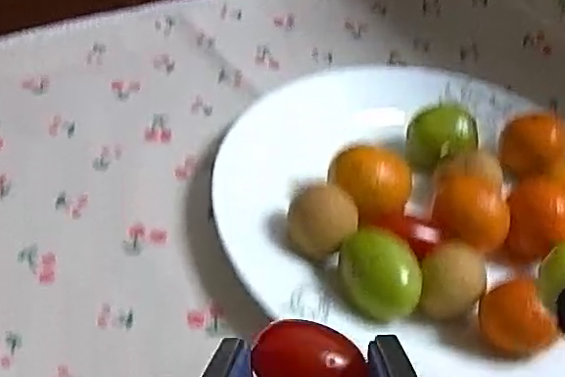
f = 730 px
In this photo, the way the green fruit located at column 382, row 278 must go, left or right, to reach the white plate located at column 284, row 145 is left.
In terms of distance from the viewer, the red cherry tomato located at column 306, row 361 is, compared with the white plate located at column 284, row 145, closer.
Camera depth of the green fruit located at column 382, row 278 relative to the red cherry tomato located at column 306, row 361: farther.
For the red cherry tomato located at column 306, row 361 versus the white plate located at column 284, row 145 in the camera frame, the vertical direction is down.
Considering only the image's vertical axis, the way the green fruit located at column 382, row 278 lies from the white plate located at column 284, row 145 is down.
